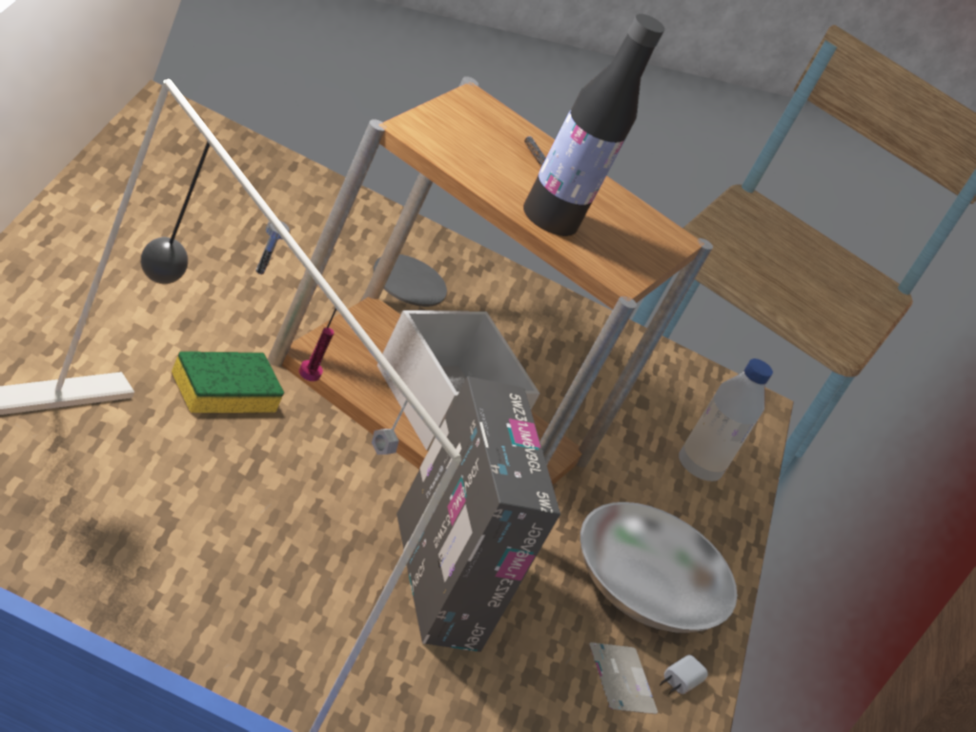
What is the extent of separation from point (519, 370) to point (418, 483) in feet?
0.72

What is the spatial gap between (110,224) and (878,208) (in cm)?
345.1

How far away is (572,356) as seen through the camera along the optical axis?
2.36 meters

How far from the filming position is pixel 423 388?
2.08 metres

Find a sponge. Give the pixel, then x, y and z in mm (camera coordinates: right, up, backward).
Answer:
(227, 382), at (-269, -17, -2010)

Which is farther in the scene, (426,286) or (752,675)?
(752,675)

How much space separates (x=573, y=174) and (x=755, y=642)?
1944mm

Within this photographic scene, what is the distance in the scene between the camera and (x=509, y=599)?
6.077 feet

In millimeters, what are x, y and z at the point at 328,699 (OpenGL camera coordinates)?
(-133, -278, -1626)

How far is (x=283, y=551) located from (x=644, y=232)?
48.9 centimetres

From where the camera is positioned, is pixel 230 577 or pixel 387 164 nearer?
pixel 230 577

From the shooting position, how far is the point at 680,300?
2.06m

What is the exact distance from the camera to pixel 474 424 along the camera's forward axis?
1.86 meters

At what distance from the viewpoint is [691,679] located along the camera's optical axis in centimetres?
196.1

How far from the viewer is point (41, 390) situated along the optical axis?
1.92 metres

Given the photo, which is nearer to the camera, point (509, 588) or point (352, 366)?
point (509, 588)

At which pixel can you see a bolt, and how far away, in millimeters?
(269, 247), 1641 millimeters

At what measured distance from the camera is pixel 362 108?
4.59 meters

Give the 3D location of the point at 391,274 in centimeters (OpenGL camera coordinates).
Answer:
(-11.6, 11.0, -233.2)
